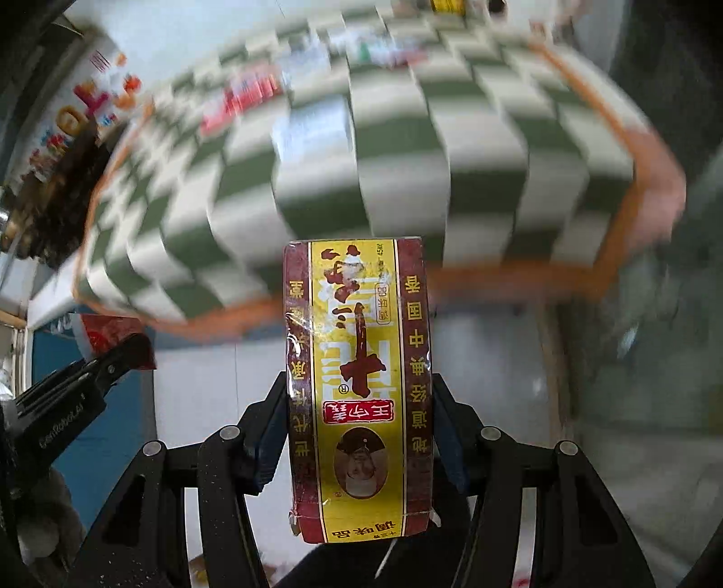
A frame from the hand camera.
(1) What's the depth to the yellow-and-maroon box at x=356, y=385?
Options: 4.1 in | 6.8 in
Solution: 4.1 in
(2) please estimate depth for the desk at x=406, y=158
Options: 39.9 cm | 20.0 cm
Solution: 20.0 cm
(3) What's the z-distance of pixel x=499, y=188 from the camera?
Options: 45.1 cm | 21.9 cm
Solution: 21.9 cm
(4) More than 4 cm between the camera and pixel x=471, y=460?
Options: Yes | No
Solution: Yes
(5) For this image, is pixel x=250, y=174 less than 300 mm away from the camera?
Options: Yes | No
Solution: Yes
